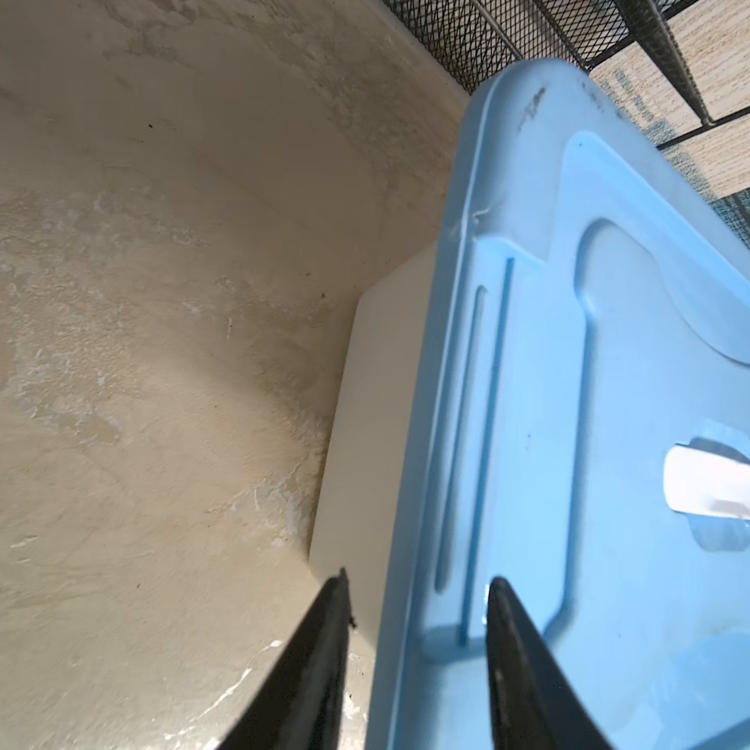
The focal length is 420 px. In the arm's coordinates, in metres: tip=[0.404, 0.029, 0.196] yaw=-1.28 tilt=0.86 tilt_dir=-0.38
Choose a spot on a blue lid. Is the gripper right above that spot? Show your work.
Blue lid: pixel (615, 342)
Spot straight below the gripper: (415, 604)
Error right in the image ≈ 0.084 m
Error up in the image ≈ 0.066 m
Image right, in the arm's axes = (cos(yaw), sin(yaw)) = (cos(-1.28), sin(-1.28)) = (0.287, -0.958)
Image up, in the arm's axes = (-sin(yaw), cos(yaw)) = (0.958, 0.287)
Move = error right * image right + error up * image up = 0.084 * (0.287, -0.958) + 0.066 * (0.958, 0.287) = (0.087, -0.062) m
Goal = tip + move = (0.404, 0.029) + (0.087, -0.062) = (0.491, -0.033) m
Length of the move = sqrt(0.087^2 + (-0.062)^2) = 0.107 m
Lined up (within 0.02 m)? 0.107 >= 0.02, so no
